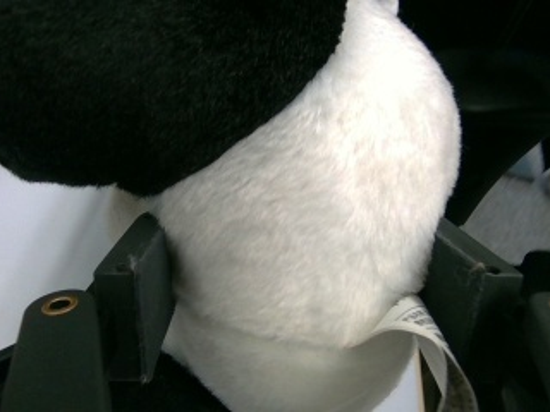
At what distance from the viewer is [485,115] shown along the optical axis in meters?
0.338

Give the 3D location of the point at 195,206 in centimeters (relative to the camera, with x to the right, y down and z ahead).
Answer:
(-1.7, 0.0, 8.0)

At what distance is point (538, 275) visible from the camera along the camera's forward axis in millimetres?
360

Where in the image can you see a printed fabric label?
(432, 339)

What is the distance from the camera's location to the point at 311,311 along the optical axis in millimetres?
81

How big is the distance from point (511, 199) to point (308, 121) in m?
1.475

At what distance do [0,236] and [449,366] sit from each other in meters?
0.252

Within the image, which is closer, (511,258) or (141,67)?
(141,67)

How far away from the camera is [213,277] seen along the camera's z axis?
0.275 feet

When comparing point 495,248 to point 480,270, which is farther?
point 495,248

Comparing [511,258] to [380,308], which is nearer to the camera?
[380,308]

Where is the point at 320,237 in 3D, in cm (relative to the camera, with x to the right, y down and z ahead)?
(0.9, 0.7, 7.8)

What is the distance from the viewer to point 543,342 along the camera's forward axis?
58 millimetres

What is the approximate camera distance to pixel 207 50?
0.066 m

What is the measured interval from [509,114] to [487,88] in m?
0.031

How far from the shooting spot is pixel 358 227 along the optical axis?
0.258ft

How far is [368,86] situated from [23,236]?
23.3 centimetres

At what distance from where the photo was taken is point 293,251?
79mm
